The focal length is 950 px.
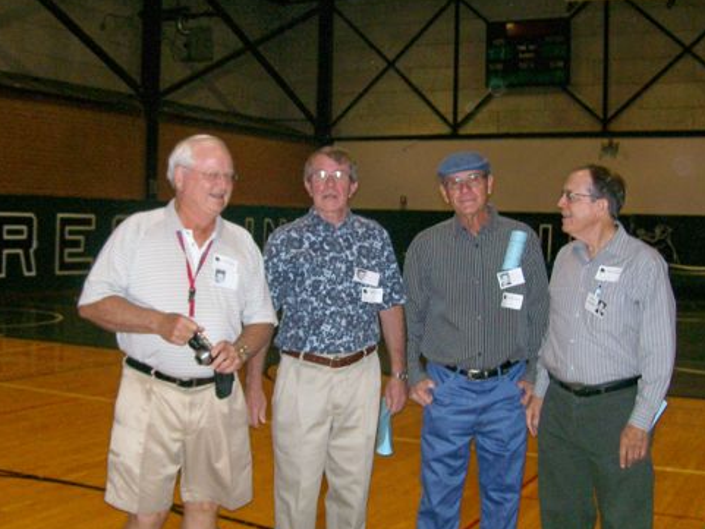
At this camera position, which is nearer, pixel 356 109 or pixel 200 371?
pixel 200 371

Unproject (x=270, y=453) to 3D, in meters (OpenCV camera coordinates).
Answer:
(-0.51, 1.18, 5.92)

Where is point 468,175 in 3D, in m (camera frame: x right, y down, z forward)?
(0.43, -0.34, 3.57)

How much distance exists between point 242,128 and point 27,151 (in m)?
5.55

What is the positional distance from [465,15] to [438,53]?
94 centimetres

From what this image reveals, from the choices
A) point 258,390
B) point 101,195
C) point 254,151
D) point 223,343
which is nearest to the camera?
point 223,343

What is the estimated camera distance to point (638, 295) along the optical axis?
299 centimetres

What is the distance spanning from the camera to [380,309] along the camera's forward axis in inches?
141

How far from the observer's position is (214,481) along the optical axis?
125 inches

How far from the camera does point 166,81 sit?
1781cm

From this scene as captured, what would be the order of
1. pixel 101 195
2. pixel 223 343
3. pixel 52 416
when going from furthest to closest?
pixel 101 195, pixel 52 416, pixel 223 343

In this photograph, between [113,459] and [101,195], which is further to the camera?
[101,195]

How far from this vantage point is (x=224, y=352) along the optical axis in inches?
117

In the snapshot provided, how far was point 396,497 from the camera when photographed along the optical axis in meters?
5.10

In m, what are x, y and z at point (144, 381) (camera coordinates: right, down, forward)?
(-0.68, 0.38, 3.08)

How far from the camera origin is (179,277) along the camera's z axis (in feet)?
10.1

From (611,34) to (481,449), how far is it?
16550 mm

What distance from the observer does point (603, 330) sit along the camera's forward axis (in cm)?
305

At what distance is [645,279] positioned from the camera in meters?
2.99

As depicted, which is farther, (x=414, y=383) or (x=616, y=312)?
(x=414, y=383)

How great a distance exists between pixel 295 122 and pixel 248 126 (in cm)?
210

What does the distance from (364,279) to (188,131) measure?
577 inches

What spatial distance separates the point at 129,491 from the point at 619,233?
1793mm
